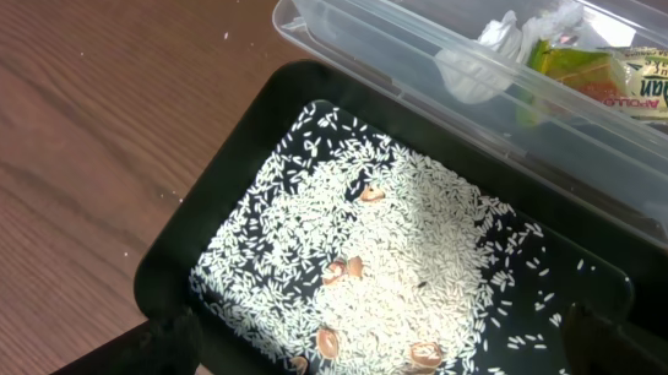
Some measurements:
### How big a vertical shift, in the gripper's frame, aims the gripper at the black tray at (305,83) in mm? Use signs: + is down.
-14

### Which way, and how far, should the hand shift sideways to be centered on the black tray at (305,83) in mm? Count right as positive.
-49

### How far does the hand need to go straight ahead to be even with the black tray at (305,83) in mm?
206

